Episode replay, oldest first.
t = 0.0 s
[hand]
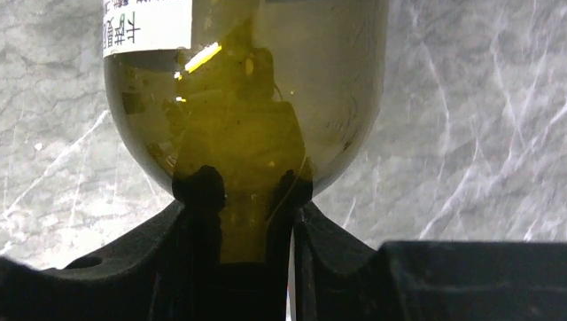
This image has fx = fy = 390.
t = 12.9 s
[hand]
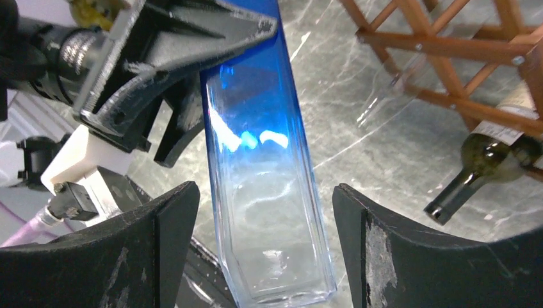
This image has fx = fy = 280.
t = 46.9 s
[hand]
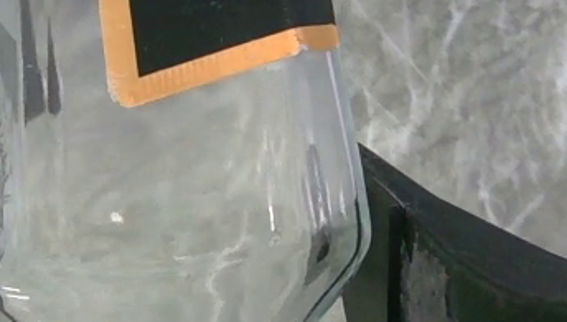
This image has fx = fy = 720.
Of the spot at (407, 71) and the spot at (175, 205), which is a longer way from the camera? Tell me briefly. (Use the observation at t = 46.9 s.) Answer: It's the spot at (407, 71).
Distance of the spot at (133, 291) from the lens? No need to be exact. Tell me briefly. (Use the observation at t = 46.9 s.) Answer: Approximately 11 cm.
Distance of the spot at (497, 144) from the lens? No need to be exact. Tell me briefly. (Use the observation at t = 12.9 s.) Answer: Roughly 33 cm.
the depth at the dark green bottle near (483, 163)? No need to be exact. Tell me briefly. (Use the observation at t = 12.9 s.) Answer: It's roughly 34 cm from the lens.
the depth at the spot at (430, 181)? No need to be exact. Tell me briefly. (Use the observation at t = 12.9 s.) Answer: 43 cm from the camera.
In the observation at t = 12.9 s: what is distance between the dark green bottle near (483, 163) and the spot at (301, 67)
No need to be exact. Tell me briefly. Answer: approx 32 cm
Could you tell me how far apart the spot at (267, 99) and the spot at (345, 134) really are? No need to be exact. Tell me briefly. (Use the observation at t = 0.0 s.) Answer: Around 2 cm, point to point.
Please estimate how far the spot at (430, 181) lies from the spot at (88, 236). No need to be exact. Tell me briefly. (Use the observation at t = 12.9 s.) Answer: ~46 cm
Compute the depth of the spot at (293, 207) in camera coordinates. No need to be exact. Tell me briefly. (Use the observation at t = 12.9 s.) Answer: Roughly 15 cm.
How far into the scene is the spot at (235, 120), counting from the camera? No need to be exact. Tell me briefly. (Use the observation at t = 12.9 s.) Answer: Somewhere near 17 cm.
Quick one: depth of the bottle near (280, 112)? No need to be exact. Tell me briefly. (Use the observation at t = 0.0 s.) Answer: I'd estimate 8 cm.
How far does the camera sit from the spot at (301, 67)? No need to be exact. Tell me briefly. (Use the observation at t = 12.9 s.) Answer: Roughly 51 cm from the viewpoint.
